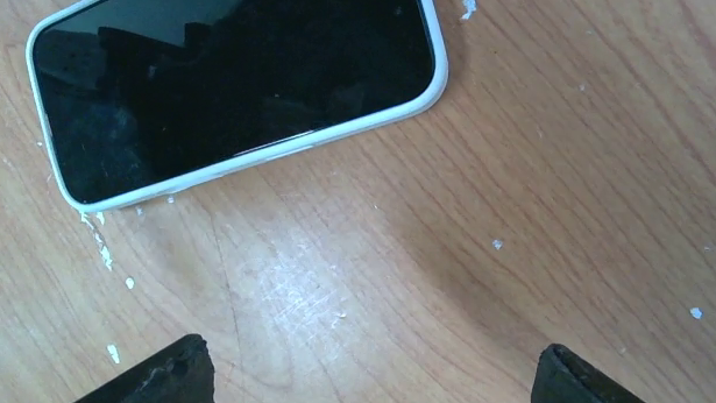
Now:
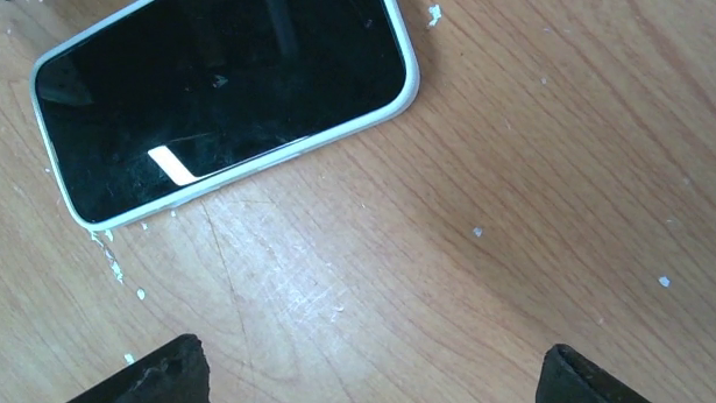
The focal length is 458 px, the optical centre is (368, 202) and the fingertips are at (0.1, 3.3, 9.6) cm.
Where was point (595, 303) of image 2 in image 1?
[618, 330]
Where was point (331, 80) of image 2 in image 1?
[352, 70]
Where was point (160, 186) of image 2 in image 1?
[159, 170]
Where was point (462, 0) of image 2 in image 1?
out of view
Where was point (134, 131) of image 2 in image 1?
[136, 108]
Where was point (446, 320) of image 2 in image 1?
[456, 336]
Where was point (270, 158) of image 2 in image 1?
[280, 149]
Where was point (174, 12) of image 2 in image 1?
out of view
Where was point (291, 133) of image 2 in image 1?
[305, 123]
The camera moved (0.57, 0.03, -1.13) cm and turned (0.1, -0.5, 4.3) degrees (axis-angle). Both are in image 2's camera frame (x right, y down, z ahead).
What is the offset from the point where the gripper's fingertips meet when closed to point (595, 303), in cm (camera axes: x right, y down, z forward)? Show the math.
Same point in image 1: (618, 330)
Lens distortion: small
Corrected for the turn = (618, 330) rotated by (-0.1, 0.5, -4.3) degrees = (632, 312)
Parallax in x = 632 - 595 = 37 px
Pixels from centre = 632 - 368 = 264 px
Depth = (focal length * move right - pixels from centre * move ahead) / parallax = (458 * 0.57 - 264 * (-1.13)) / 37 = (261.06 - (-298.32)) / 37 = 559.38 / 37 = 15.1 cm
Right of the camera = (x - centre x) * depth / focal length = (595 - 368) * 15.1 / 458 = 7.5 cm
Down from the camera = (y - centre y) * depth / focal length = (303 - 202) * 15.1 / 458 = 3.3 cm
From the fingertips = (right, down, depth) - fingertips = (7.5, 3.3, 15.1) - (0.1, 3.3, 9.6) = (7.4, 0.0, 5.5) cm
Is that point where the fingertips would close? no
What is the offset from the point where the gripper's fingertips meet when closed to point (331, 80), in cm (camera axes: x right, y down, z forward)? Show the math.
Same point in image 1: (352, 70)
Lens distortion: small
Corrected for the turn = (352, 70) rotated by (-0.1, 0.5, -4.3) degrees = (346, 72)
Parallax in x = 346 - 331 = 15 px
Pixels from centre = 346 - 368 = -22 px
Depth = (focal length * move right - pixels from centre * move ahead) / parallax = (458 * 0.57 - (-22) * (-1.13)) / 15 = (261.06 - 24.86) / 15 = 236.2 / 15 = 15.7 cm
Right of the camera = (x - centre x) * depth / focal length = (331 - 368) * 15.7 / 458 = -1.3 cm
Down from the camera = (y - centre y) * depth / focal length = (80 - 202) * 15.7 / 458 = -4.2 cm
From the fingertips = (right, down, depth) - fingertips = (-1.3, -4.2, 15.7) - (0.1, 3.3, 9.6) = (-1.4, -7.5, 6.1) cm
Is that point where the fingertips would close? no
